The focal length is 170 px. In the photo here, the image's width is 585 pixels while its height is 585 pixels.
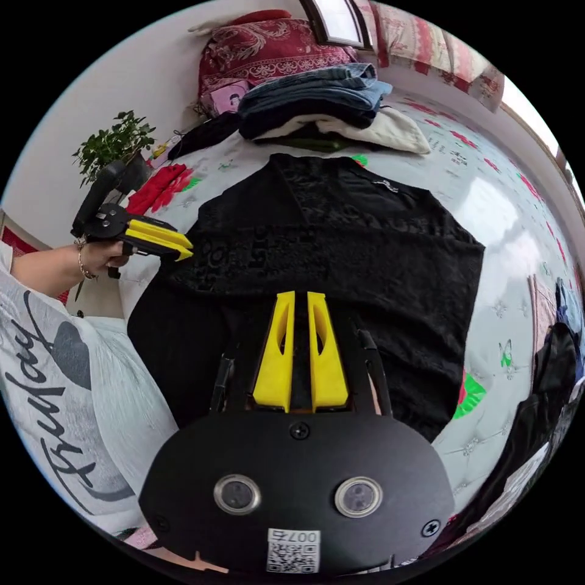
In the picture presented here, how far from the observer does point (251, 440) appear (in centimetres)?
4.2

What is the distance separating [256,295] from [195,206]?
0.325 metres

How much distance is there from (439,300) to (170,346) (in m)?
0.431

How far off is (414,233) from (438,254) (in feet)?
0.168

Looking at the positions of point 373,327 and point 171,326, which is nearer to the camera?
point 373,327

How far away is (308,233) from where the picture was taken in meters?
0.248

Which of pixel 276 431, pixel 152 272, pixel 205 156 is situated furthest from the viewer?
pixel 205 156

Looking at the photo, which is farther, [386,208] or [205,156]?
[205,156]

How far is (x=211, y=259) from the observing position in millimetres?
263

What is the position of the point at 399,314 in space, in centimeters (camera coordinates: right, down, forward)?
(13.7, 2.1, 19.5)

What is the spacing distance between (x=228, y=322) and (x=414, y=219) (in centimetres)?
34.5

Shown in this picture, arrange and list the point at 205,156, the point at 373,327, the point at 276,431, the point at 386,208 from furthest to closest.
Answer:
the point at 205,156
the point at 386,208
the point at 373,327
the point at 276,431

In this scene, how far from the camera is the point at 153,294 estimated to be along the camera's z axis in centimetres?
29.2

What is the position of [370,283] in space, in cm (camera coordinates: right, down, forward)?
(10.4, -2.0, 21.5)

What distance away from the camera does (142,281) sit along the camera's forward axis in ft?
1.037

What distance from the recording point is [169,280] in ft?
0.913

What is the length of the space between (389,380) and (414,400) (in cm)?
4.6

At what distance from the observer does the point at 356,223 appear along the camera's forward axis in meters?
0.247

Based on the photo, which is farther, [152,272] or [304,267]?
[152,272]

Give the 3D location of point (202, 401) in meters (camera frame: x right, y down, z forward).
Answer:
(-0.138, 0.156, 0.211)

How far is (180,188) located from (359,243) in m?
0.561

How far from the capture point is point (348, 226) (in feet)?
0.812

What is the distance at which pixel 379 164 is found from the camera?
0.288 metres
